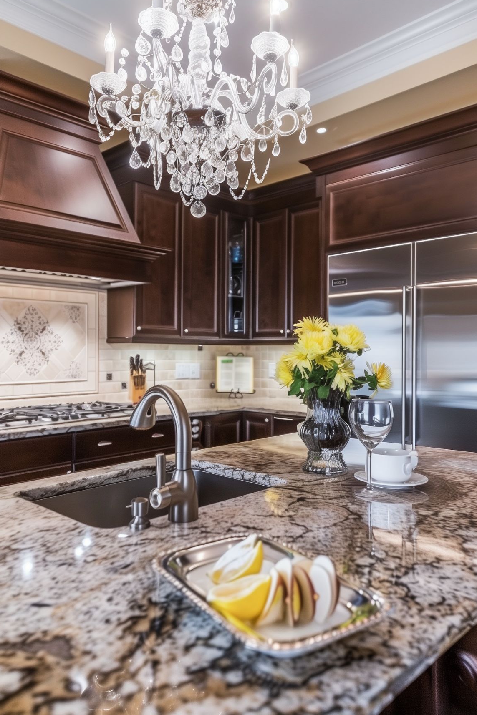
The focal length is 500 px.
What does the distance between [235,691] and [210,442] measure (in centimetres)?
311

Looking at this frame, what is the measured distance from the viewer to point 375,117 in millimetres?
3293

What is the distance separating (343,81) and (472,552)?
3.04m

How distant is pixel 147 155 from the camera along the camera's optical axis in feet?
11.7

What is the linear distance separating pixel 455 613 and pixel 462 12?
2.96 metres

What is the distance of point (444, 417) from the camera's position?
2.68 m

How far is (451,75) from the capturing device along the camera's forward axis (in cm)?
280

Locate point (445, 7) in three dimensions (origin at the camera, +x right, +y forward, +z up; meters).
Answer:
(1.05, 2.58, 1.78)

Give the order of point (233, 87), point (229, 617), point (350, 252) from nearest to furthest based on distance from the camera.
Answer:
point (229, 617) → point (233, 87) → point (350, 252)

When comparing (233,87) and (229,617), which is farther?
(233,87)

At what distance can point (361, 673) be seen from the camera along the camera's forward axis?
1.76 feet

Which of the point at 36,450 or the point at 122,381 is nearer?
the point at 36,450

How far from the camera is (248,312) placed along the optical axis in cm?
422

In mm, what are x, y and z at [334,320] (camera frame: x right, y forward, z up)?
(617, 3227, 236)

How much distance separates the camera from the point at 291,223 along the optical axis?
13.2 ft

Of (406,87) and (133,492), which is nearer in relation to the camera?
(133,492)

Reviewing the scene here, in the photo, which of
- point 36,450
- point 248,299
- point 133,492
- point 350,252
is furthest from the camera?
point 248,299

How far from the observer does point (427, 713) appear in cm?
82

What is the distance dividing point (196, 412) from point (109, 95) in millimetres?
2114

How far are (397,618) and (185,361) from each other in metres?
3.57

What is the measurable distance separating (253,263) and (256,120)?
112 cm

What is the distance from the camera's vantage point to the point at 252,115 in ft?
11.7

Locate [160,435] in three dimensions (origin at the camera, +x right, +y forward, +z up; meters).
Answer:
(-0.49, 3.21, -0.50)
